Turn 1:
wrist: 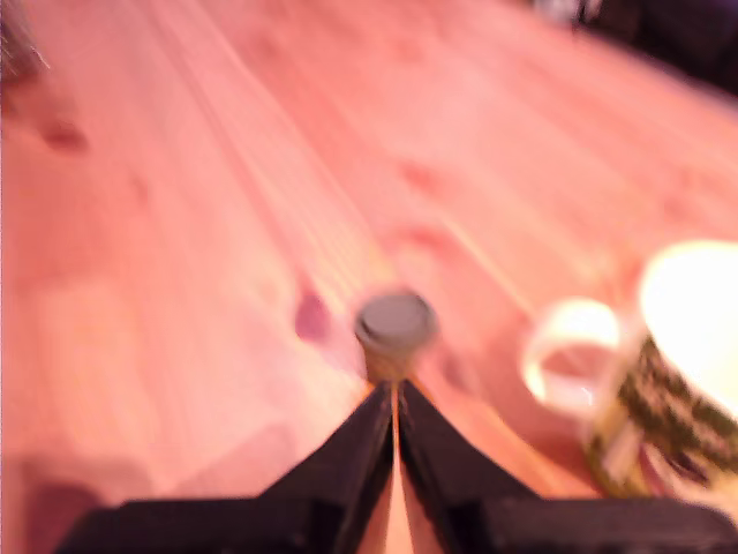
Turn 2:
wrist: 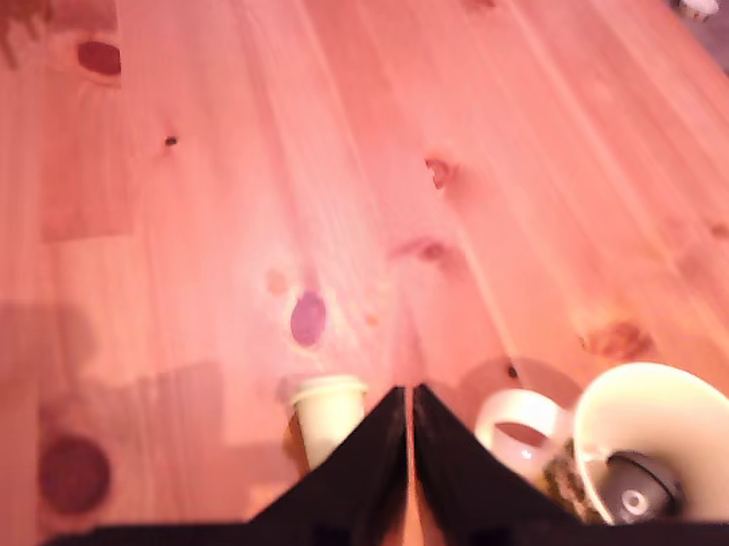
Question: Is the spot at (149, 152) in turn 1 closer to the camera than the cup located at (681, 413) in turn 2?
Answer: Nope

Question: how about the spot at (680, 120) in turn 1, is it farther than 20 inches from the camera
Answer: Nope

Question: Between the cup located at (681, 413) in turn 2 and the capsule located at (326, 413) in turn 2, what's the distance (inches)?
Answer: 6.1 inches

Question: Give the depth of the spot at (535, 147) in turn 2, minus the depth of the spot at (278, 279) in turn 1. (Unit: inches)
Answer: 6.8 inches

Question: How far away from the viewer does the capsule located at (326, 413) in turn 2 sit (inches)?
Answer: 11.1 inches

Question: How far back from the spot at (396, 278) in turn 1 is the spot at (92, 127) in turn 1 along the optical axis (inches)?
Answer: 2.9 inches

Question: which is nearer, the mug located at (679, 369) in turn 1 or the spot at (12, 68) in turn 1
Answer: The mug located at (679, 369) in turn 1

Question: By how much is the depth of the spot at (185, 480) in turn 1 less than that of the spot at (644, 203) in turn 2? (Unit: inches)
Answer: 9.0 inches

